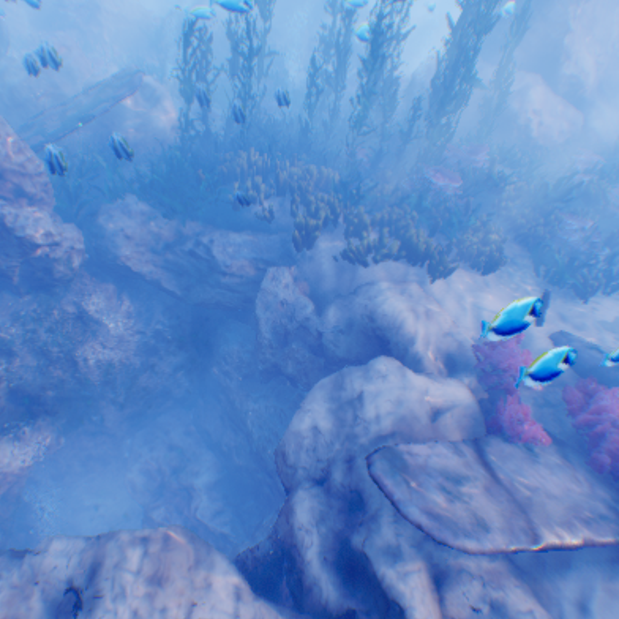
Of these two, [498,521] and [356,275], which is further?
[356,275]

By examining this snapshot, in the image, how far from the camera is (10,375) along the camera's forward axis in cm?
1092

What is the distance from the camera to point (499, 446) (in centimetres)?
803

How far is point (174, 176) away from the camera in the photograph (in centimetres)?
1373

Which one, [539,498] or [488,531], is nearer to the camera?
[488,531]

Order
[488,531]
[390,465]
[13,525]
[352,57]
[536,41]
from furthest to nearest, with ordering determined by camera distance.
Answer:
[352,57], [536,41], [13,525], [390,465], [488,531]

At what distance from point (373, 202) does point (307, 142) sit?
427 centimetres

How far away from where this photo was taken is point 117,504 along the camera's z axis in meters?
15.4

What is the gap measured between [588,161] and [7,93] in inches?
760

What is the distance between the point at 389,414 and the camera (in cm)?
868

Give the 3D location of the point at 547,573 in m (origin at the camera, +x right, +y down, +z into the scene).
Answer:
(3.28, 3.68, 7.08)

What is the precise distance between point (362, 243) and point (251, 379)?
14.4ft

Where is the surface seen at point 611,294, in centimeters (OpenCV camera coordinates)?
(789, -36, 1383)

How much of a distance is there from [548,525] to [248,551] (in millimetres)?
4251

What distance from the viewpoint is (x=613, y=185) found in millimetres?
16723

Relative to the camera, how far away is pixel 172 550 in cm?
658

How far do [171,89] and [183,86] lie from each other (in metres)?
9.32

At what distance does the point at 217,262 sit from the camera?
471 inches

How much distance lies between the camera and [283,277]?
11.6 meters

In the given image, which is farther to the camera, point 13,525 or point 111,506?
point 111,506

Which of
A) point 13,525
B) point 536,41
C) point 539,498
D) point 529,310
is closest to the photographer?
point 529,310

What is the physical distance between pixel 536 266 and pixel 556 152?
26.7ft

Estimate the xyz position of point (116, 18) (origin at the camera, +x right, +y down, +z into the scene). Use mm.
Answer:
(-9067, -13512, 23571)
